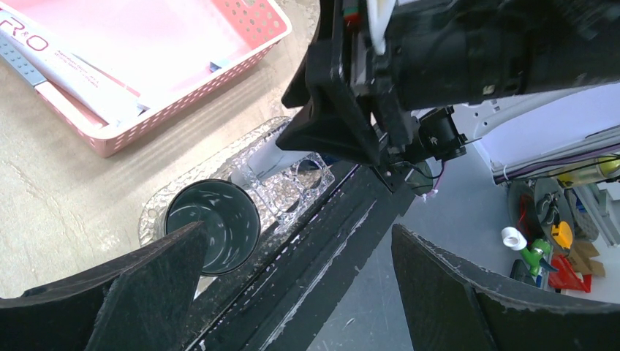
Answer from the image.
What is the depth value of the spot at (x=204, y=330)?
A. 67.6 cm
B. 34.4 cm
B
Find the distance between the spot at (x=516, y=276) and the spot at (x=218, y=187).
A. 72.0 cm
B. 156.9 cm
A
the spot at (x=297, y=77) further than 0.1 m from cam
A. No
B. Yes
B
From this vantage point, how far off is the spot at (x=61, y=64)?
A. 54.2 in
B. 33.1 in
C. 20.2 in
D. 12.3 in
D
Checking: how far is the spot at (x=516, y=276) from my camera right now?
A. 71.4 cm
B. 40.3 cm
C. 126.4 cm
A
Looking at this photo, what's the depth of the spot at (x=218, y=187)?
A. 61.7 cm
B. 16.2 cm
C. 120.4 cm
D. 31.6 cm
D
